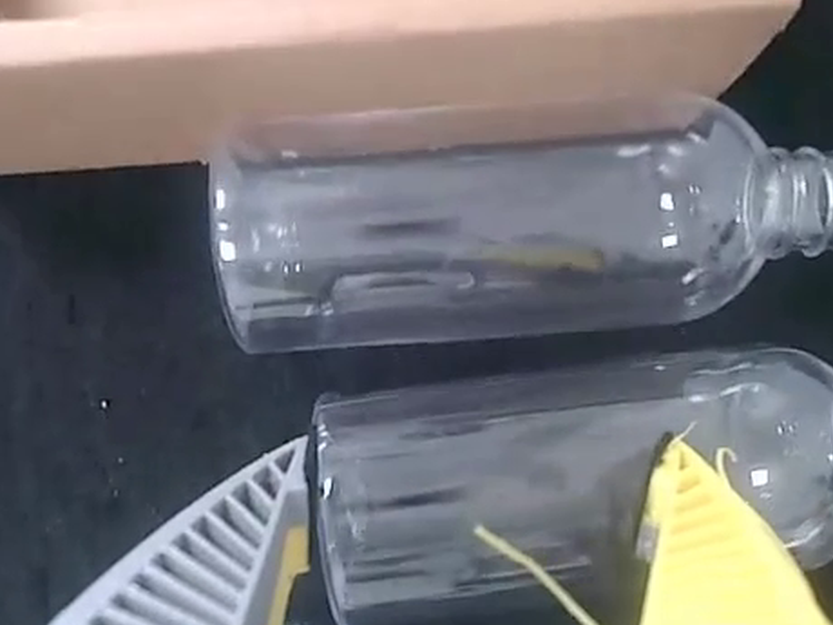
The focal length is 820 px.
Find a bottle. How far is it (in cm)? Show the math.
Pixel: (631, 230)
Edges: (528, 146), (552, 331)
Size in the image = sqrt((552 - 528)**2 + (331 - 146)**2) = 187 px
Actual size ~ 3.2 cm
Distance = focal length * actual size / size in the image = 820 * 3.2 / 187 = 14.0 cm
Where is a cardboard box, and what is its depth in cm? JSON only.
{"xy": [15, 46], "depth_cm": 11.8}
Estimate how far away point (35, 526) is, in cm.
16.6
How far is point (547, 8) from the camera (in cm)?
11.7
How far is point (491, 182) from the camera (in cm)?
13.4
